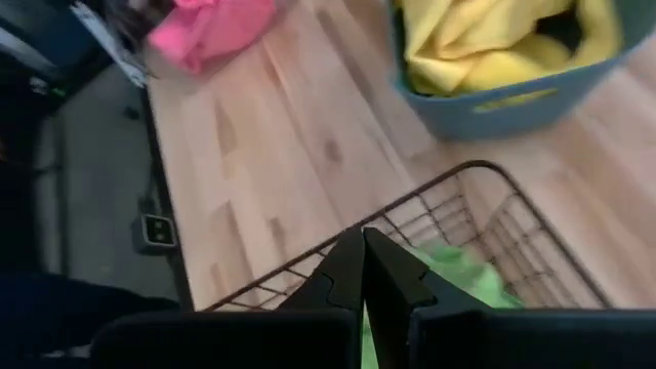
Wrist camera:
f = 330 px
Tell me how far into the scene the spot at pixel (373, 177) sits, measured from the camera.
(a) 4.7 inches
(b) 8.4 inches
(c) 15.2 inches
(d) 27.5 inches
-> c
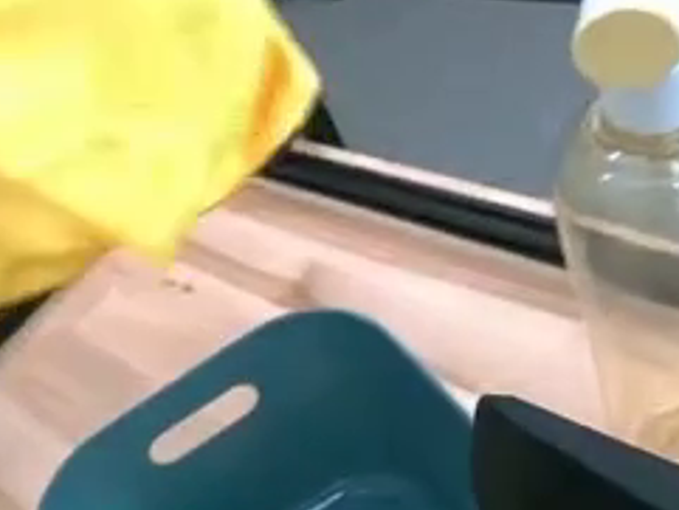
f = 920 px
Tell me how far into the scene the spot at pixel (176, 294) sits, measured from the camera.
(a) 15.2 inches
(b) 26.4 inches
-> b
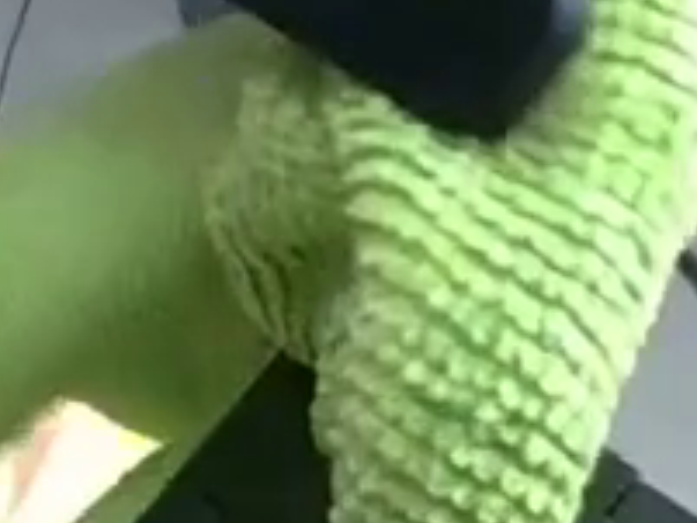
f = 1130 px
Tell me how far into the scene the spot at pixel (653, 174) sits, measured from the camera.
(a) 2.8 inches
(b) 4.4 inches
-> a
